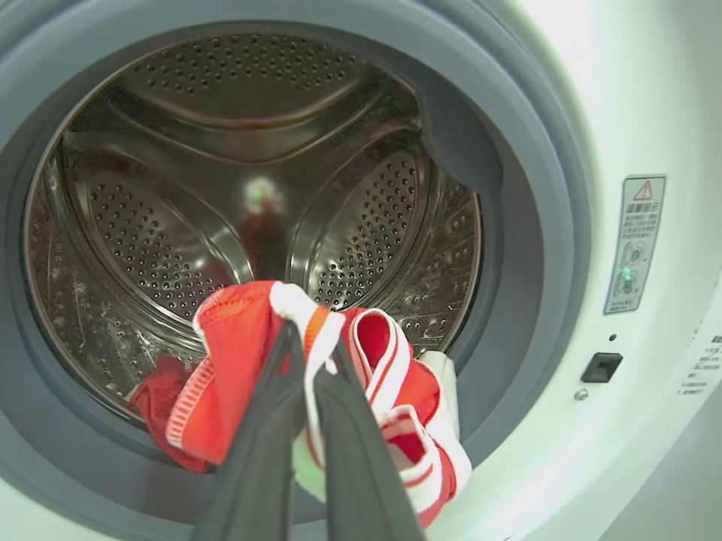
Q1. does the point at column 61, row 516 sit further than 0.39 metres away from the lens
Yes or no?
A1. No.

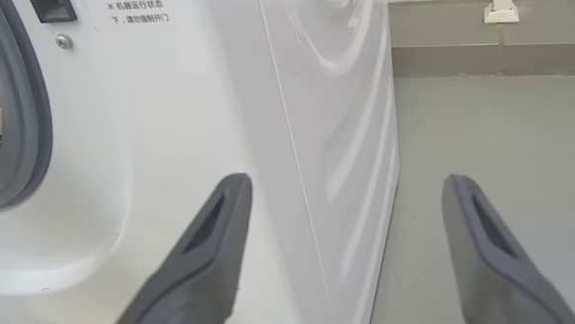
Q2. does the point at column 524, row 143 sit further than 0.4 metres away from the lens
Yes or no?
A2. Yes.

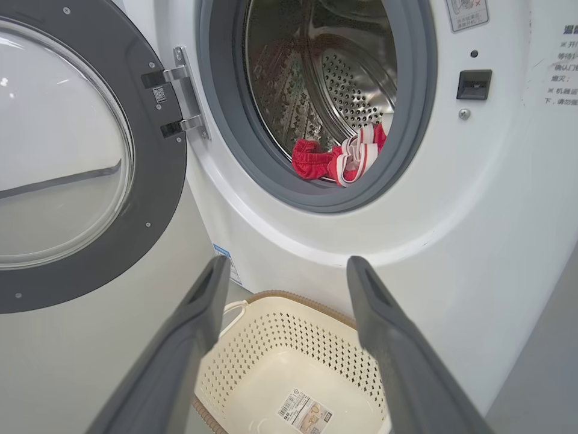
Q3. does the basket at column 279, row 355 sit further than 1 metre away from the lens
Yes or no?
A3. No.

